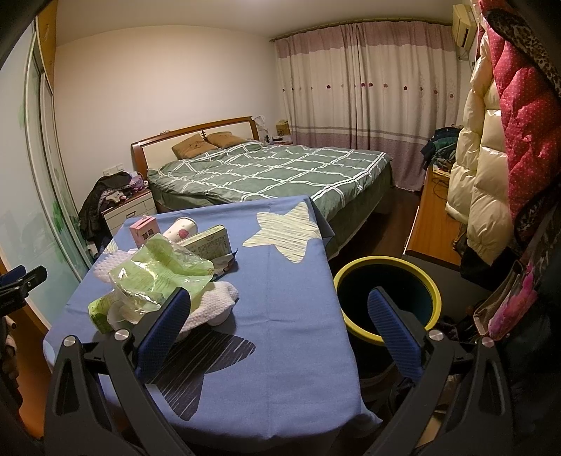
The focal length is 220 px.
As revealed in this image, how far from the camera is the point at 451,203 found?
39.9cm

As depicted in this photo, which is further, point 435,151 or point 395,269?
point 435,151

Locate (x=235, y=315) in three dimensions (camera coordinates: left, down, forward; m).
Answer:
(0.066, 0.132, 0.307)

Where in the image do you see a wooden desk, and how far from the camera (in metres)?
(431, 225), 0.776 metres

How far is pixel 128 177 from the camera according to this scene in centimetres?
179.9

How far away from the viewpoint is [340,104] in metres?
2.711

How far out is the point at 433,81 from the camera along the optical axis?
5.584ft

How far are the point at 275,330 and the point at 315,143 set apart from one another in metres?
3.389

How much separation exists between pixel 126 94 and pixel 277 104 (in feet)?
8.306

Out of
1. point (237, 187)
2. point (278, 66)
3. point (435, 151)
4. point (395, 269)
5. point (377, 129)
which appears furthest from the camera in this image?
point (278, 66)

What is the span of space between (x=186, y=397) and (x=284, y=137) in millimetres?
3795

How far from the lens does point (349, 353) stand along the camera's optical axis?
23.4 cm

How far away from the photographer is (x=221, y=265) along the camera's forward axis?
39.5 cm

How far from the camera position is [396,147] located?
2.438 m

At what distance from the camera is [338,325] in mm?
274

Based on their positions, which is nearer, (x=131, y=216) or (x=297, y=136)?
(x=131, y=216)

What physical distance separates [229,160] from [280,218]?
71.72 inches

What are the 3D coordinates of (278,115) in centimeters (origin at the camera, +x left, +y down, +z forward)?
(-0.6, -204.4, 347.7)

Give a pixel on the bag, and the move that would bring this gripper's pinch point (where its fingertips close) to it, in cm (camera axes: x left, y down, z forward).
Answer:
[165, 274], offset (17.1, 3.0, 15.9)
